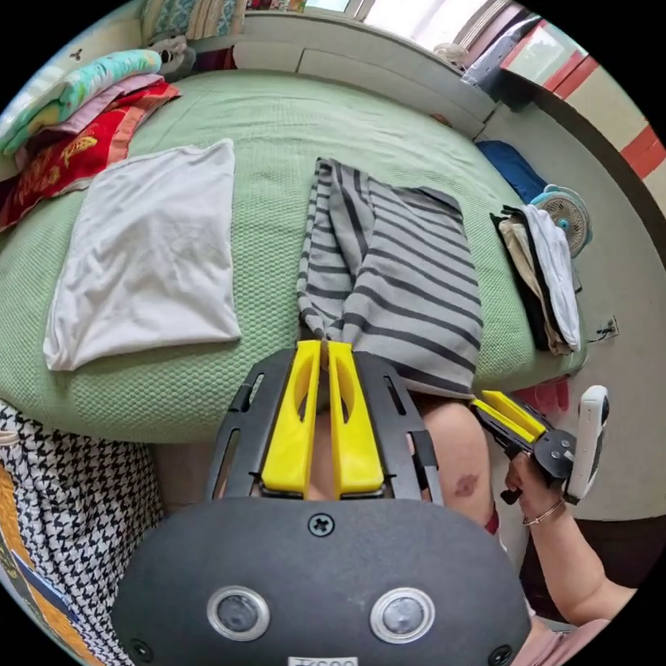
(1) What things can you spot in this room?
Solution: There is a bed with a green cover, a white cloth, a grey and black cloth, a stack of bedding, a small fan, a pile of folded clothes and two grippers with yellow jaws.
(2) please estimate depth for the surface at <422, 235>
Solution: Estimated at 398 mm.
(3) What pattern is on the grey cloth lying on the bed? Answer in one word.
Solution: Stripes
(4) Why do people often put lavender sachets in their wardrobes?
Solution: They make clothes smell pleasant and are thought to help keep moths away.
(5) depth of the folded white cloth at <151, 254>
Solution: Estimated at 244 mm.
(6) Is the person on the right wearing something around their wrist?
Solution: Yes, a bracelet.
